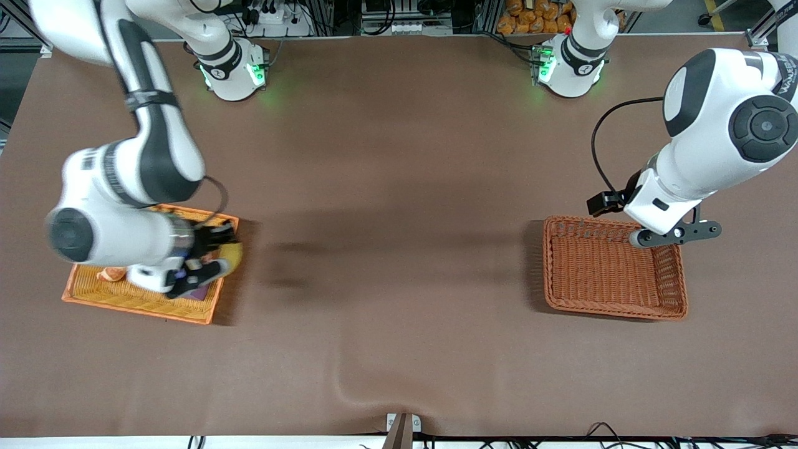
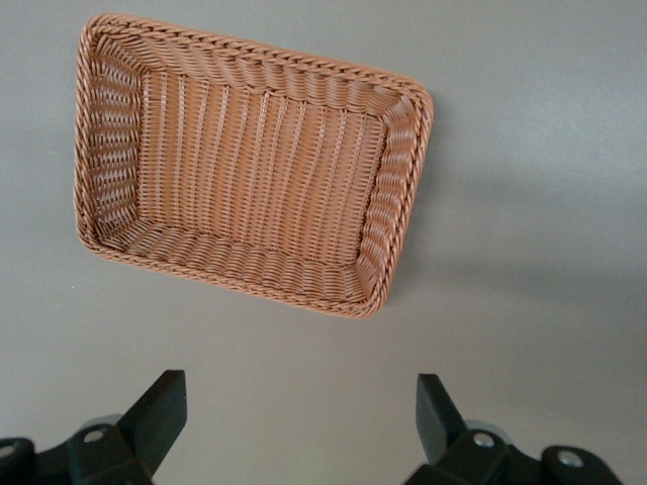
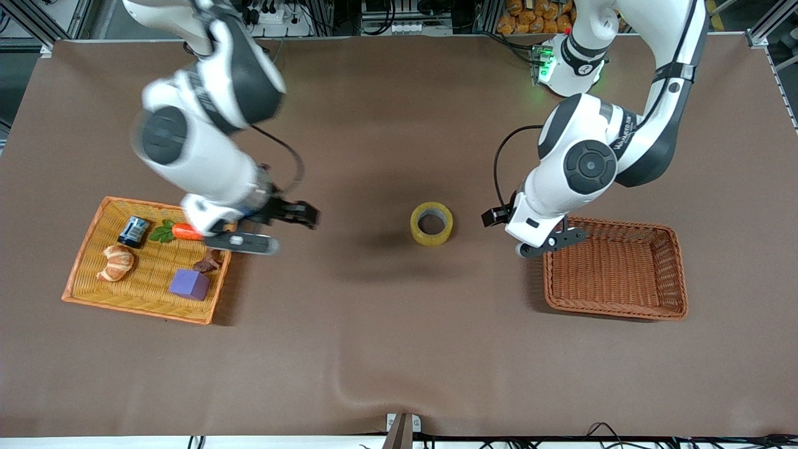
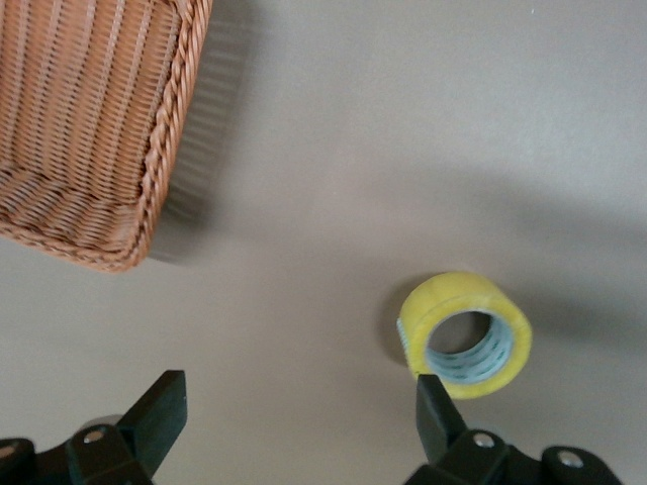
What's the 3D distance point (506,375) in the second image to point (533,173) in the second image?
Around 25.3 cm.
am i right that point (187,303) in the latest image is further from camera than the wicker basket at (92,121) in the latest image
Yes.
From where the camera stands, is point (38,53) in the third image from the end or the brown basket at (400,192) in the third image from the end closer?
The brown basket at (400,192) in the third image from the end is closer to the camera.
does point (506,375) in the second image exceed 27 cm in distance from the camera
Yes.
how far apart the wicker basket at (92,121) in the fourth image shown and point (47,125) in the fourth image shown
~4.2 cm
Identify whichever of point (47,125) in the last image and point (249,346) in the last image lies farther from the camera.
Point (249,346) in the last image lies farther out.
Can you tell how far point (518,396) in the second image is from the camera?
It's about 50.0 cm away.
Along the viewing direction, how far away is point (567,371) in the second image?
48.5 cm.
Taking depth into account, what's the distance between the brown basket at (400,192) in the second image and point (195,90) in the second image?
Around 25.0 cm.
